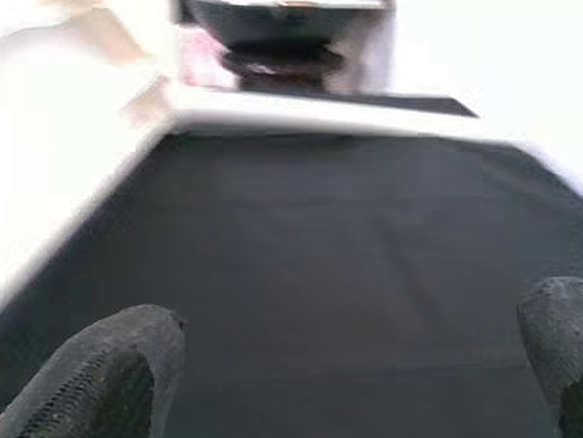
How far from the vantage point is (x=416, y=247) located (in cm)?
52.3

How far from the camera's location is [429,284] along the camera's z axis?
0.467 meters

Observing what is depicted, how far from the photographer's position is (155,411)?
0.083 metres

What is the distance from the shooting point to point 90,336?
7.9cm

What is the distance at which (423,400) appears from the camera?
1.105 feet

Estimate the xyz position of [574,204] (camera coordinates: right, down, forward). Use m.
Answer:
(0.342, -0.018, 0.654)

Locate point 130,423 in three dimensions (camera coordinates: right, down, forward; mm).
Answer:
(-22, 28, 75)

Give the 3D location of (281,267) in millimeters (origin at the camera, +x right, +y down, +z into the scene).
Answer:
(-8, 42, 463)

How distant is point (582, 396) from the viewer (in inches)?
2.95

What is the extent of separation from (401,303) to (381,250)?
85 millimetres

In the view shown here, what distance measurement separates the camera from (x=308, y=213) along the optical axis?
56.0 centimetres

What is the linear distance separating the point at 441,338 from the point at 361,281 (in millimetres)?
88

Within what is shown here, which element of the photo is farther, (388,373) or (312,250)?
(312,250)

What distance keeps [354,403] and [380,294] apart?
5.06 inches

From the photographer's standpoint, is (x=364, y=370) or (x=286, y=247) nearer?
(x=364, y=370)

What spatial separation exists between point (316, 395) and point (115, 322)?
269 millimetres

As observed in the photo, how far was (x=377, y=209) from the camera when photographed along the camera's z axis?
1.931 ft

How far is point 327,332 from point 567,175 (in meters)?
0.491

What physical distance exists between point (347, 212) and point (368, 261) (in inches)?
3.73

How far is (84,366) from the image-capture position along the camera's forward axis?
0.072 meters
